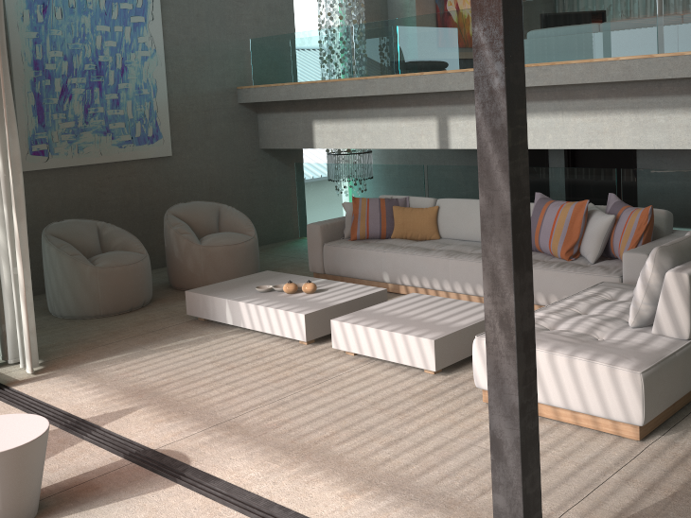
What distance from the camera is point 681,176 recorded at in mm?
7202

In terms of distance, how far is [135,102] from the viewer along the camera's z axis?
8879mm

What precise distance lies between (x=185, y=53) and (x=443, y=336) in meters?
5.45

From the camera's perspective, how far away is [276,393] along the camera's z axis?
205 inches

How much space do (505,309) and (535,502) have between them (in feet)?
2.29

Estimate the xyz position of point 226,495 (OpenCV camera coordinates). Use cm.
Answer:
(-54, 107, 396)

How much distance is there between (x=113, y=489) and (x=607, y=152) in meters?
6.67

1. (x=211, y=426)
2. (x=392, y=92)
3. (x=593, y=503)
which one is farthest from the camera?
(x=392, y=92)

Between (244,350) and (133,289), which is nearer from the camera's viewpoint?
(244,350)

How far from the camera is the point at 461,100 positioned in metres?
8.03

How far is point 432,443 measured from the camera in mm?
4345

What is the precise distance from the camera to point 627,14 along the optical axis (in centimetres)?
664

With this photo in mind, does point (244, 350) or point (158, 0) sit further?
point (158, 0)

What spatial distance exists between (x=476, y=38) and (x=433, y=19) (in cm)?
555

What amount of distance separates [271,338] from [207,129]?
4.01 meters

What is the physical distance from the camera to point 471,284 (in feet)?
22.4

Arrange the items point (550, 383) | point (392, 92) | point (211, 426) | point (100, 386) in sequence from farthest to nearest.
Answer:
1. point (392, 92)
2. point (100, 386)
3. point (211, 426)
4. point (550, 383)

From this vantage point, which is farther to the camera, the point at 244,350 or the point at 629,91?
the point at 629,91

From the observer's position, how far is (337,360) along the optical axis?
5761mm

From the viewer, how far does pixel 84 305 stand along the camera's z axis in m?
7.25

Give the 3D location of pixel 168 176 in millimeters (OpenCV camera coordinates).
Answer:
(-1970, -926, 9319)

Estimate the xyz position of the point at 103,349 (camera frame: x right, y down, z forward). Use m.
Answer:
(-1.80, 0.67, 6.37)

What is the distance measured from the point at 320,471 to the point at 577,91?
176 inches
